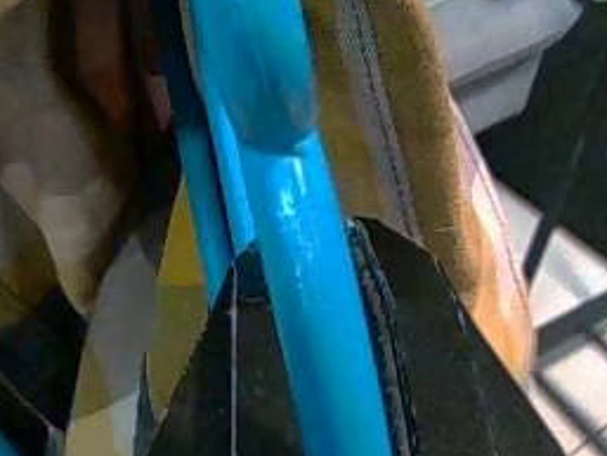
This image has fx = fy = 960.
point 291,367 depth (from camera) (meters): 0.068
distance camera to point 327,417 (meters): 0.067
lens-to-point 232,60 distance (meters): 0.060
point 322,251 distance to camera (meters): 0.066
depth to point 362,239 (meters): 0.091
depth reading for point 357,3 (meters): 0.105
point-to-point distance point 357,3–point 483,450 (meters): 0.053
